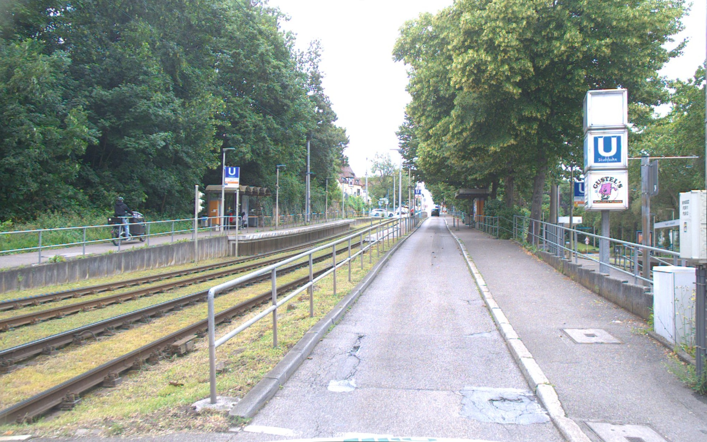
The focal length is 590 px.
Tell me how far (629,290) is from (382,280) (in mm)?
5992

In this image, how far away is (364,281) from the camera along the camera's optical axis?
12.9m

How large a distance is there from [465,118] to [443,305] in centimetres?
1038

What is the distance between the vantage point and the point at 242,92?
43.0m

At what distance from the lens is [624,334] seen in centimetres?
722

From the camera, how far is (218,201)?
36.7 metres

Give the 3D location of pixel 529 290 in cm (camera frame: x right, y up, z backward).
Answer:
(324, -133, -1132)

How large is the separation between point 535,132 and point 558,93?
134 centimetres

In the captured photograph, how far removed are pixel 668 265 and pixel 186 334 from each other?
22.3 feet

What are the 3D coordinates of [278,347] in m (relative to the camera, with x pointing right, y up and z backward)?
(-0.91, -1.40, -6.73)

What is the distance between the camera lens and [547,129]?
20.3 metres

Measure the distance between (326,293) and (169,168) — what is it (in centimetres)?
2603

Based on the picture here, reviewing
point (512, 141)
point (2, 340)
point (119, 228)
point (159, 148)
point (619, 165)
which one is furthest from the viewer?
point (159, 148)

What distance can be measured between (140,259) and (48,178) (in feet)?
21.8

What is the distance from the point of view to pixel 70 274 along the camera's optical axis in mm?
16923

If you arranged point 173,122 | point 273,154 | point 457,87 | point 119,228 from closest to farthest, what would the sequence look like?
point 457,87 → point 119,228 → point 173,122 → point 273,154

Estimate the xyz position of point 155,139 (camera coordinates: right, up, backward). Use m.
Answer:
(-9.80, 3.55, -28.53)

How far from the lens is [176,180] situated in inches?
1238

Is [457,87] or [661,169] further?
[457,87]

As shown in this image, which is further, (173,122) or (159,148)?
(173,122)

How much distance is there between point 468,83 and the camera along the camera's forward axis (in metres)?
17.6

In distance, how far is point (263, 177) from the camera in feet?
155

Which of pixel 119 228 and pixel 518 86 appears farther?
pixel 119 228
